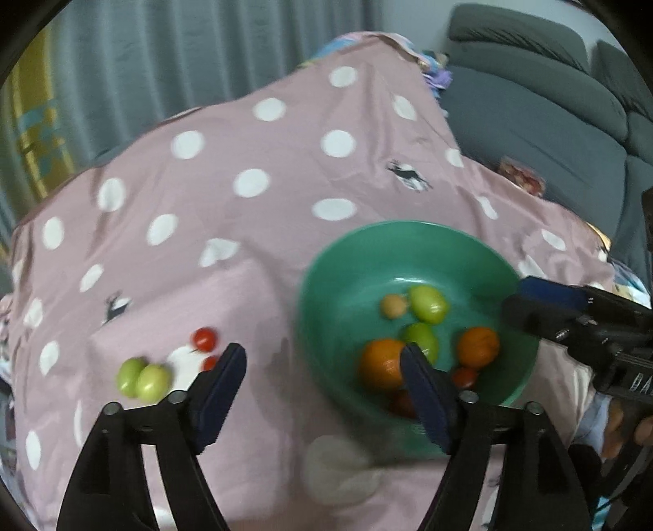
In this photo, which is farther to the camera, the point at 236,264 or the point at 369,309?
the point at 236,264

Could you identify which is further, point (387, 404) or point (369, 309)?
point (369, 309)

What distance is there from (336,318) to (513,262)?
0.301m

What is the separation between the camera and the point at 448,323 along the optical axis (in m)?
0.244

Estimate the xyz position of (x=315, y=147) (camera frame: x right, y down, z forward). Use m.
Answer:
(-0.019, -0.281, 0.486)

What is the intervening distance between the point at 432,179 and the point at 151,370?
1.902 ft

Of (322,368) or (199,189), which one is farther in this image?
(199,189)

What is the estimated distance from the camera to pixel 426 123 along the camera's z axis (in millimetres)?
490

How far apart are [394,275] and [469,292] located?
0.295 feet

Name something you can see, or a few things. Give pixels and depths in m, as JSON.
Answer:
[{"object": "tablecloth", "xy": [245, 253], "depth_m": 0.322}]

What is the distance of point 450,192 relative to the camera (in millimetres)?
460

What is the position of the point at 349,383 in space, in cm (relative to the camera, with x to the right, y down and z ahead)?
(2.2, 9.1, 20.6)

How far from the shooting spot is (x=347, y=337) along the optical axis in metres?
0.243

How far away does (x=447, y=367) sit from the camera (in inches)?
8.33

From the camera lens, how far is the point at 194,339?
238mm

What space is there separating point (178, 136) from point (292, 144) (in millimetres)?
259

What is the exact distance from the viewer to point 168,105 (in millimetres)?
607

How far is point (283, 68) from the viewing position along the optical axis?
74.7 centimetres
